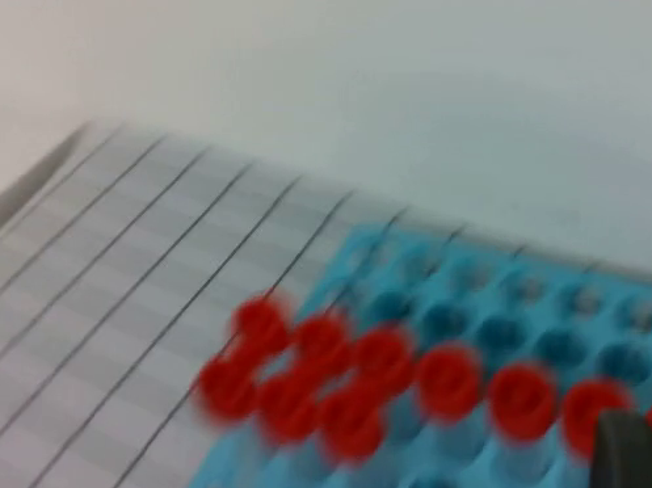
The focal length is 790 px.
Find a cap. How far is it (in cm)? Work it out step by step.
Location: (522, 391)
Endpoints: (489, 402), (556, 402)
Size in the image = 556 - 489 = 67 px
Actual size ≈ 2.9 cm
Distance from the camera = focal length × actual size / size in the image = 790 × 2.9 / 67 = 34.2 cm
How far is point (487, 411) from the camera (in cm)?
37.5
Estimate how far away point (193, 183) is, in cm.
62.2
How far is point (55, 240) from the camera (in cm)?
60.1
